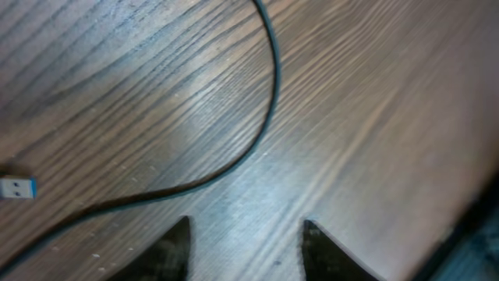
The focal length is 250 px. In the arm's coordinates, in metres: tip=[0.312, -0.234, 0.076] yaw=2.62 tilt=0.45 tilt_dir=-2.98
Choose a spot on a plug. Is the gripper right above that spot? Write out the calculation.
Plug: at (18, 187)
Where the gripper would land: (205, 168)
Gap right in the image ≈ -0.103 m
Gap up in the image ≈ 0.000 m
Image right, in the arm's axes = (cos(yaw), sin(yaw)) = (cos(2.62), sin(2.62)) = (-0.867, 0.498)
Image up, in the arm's axes = (-sin(yaw), cos(yaw)) = (-0.498, -0.867)
Move = gap right · image right + gap up · image up = -0.103 · (-0.867, 0.498) + 0.000 · (-0.498, -0.867) = (0.089, -0.051) m
New position = tip + move = (0.312, -0.234) + (0.089, -0.051) = (0.401, -0.285) m
Distance to move = √(0.089² + (-0.051)²) = 0.103 m
Lined up (within 0.02 m)? 0.103 ≥ 0.02, so no
